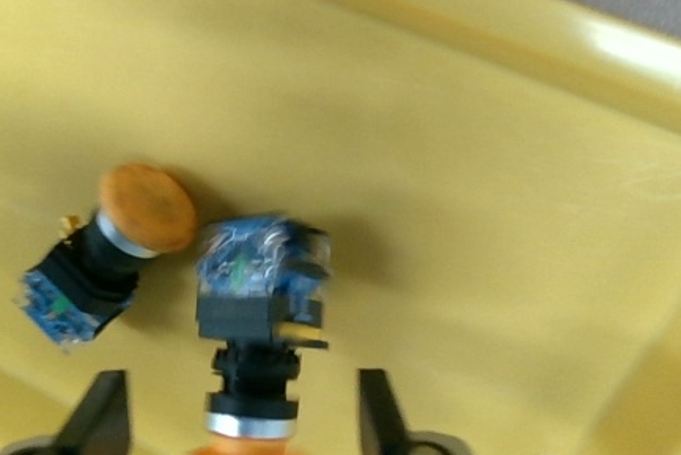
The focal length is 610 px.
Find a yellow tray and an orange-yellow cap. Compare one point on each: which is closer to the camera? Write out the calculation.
Yellow tray: at (541, 180), depth: about 19.7 cm
Orange-yellow cap: at (147, 203), depth: about 22.0 cm
Comparison: 19.7 < 22.0
Answer: yellow tray
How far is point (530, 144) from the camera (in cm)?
19.5
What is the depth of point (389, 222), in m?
0.22
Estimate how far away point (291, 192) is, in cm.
22.5
